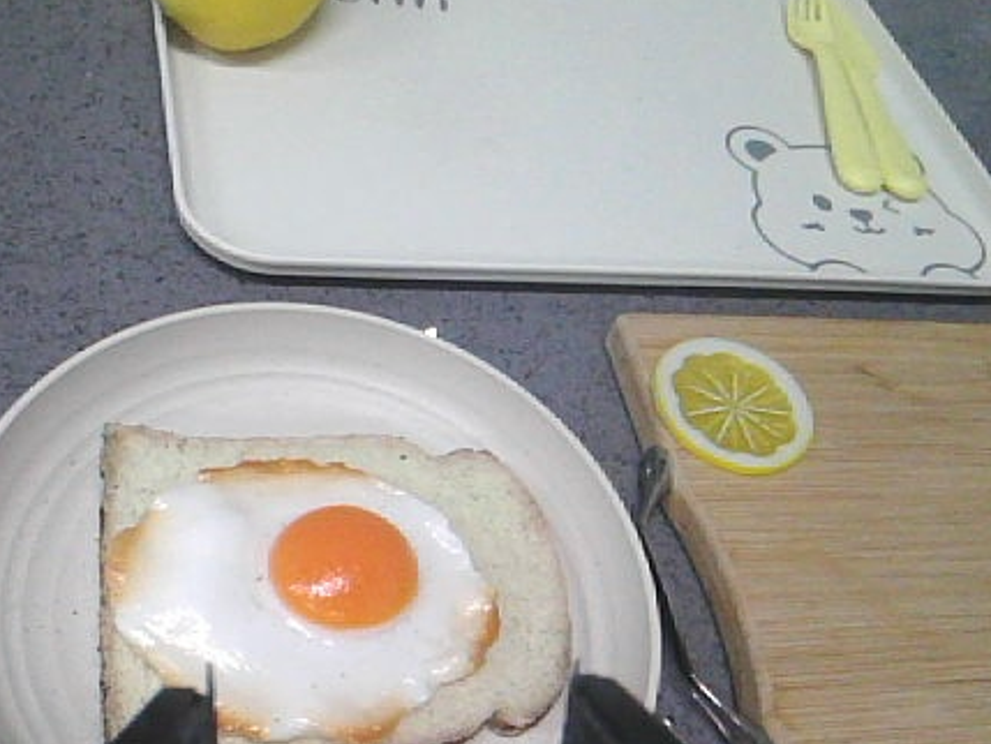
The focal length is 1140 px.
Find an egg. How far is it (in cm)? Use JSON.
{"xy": [326, 592], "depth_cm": 31.0}
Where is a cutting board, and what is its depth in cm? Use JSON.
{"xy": [913, 588], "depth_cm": 37.2}
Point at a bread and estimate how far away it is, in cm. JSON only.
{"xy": [507, 696], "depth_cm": 31.6}
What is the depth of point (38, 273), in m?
0.39
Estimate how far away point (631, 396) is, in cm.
40.8
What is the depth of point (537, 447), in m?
0.36
